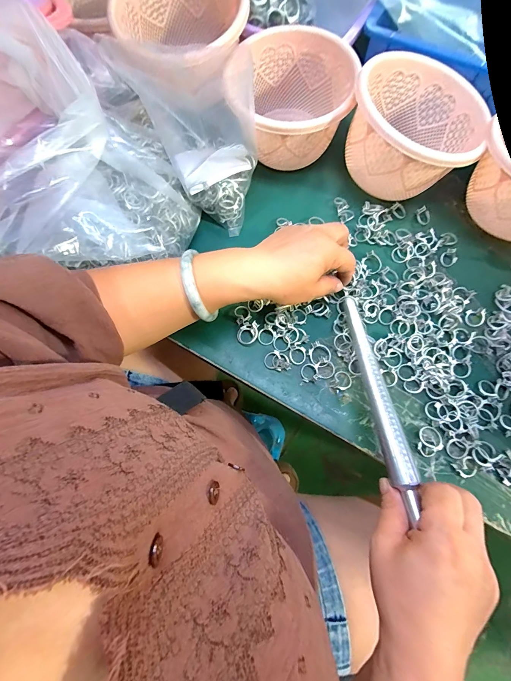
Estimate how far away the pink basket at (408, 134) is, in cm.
34.0
